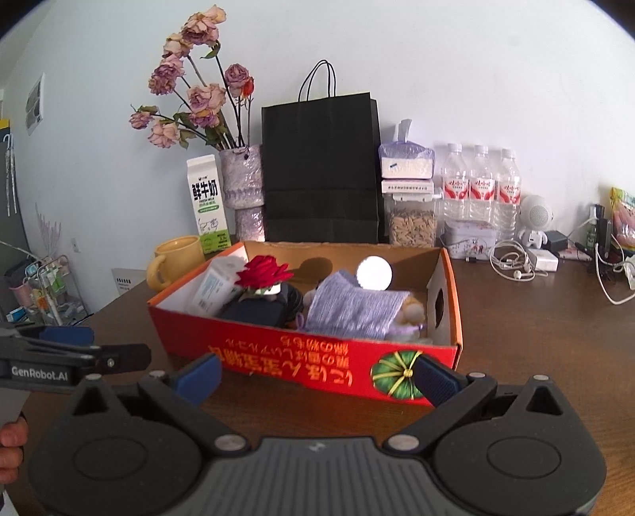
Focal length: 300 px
(1) Report the depth value at the white round cap at (x=374, y=273).
1) 20 in
2) 13 in
3) 8 in
4) 31 in
Solution: 2)
(2) Report the depth value at the seed jar at (x=411, y=222).
1) 22 in
2) 47 in
3) 10 in
Solution: 1)
(3) Report the depth value at the lilac cloth at (x=353, y=308).
1) 6 in
2) 11 in
Solution: 2)
(4) Report the depth value at the spot at pixel (x=193, y=140).
1) 29 in
2) 20 in
Solution: 1)
(5) Report the depth value at the red cardboard box at (x=318, y=357).
1) 10 in
2) 26 in
3) 16 in
Solution: 1)
(6) Report the depth value at the spot at pixel (x=119, y=278).
1) 46 in
2) 22 in
3) 193 in
4) 94 in
Solution: 1)
(7) i need the depth for the spot at pixel (x=192, y=190)
1) 12 in
2) 24 in
3) 48 in
Solution: 2)
